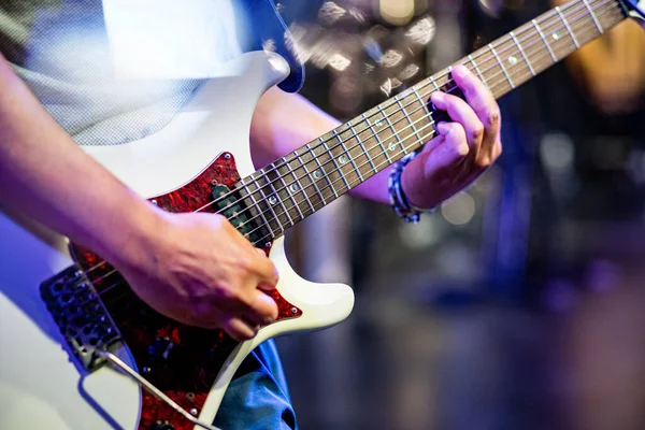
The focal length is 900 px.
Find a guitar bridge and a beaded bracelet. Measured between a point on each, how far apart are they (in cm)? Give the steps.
Guitar bridge: at (81, 316), depth: about 66.8 cm
Beaded bracelet: at (401, 196), depth: about 89.7 cm
Offset in the image plane: about 27.5 cm
Depth offset = 89.7 - 66.8 = 22.9 cm
Total distance = sqrt(offset in the image plane^2 + depth offset^2) = sqrt(27.5^2 + 22.9^2) = 35.8 cm
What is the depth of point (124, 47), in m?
0.735
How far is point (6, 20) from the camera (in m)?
0.697
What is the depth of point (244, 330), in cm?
66.4
